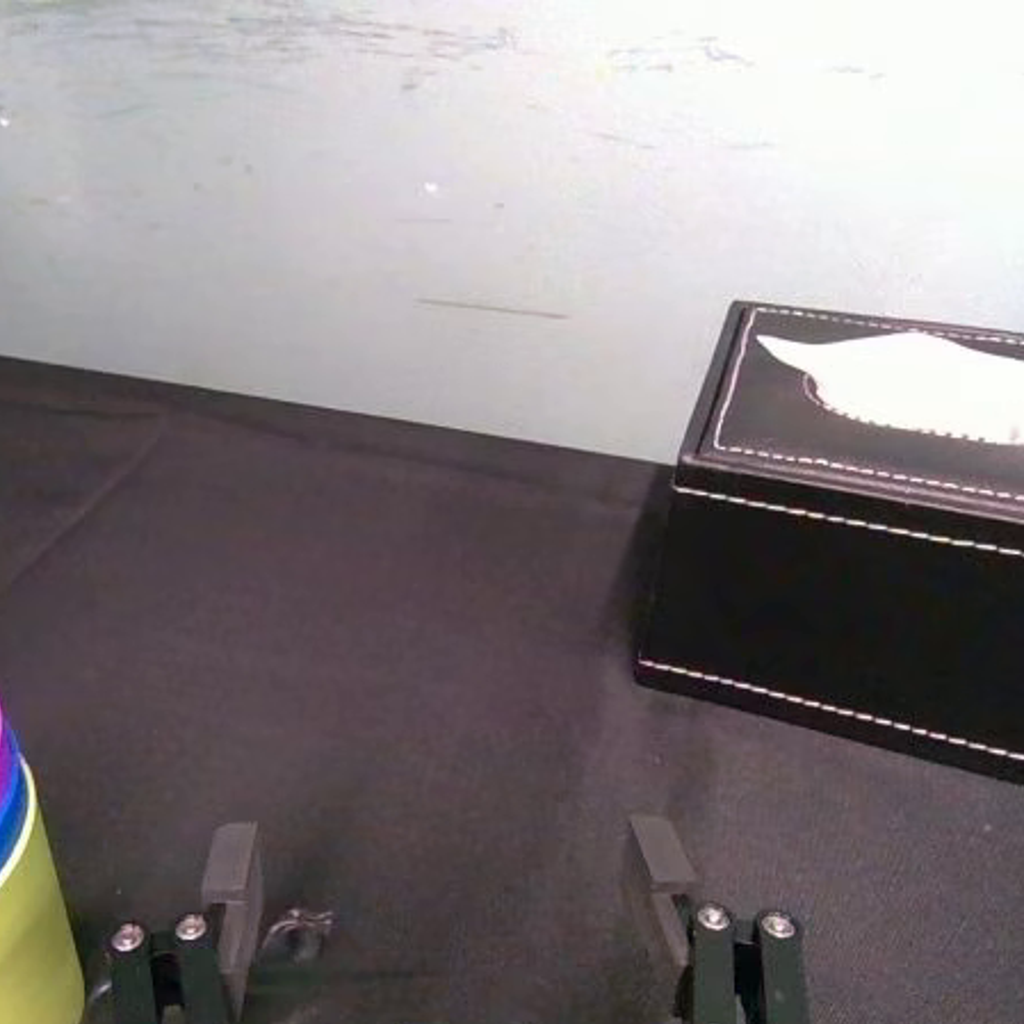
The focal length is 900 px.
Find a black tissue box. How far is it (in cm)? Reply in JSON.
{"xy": [881, 571], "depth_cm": 25.9}
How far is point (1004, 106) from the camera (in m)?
0.506
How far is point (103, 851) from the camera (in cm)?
27.8
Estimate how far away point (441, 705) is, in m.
0.320
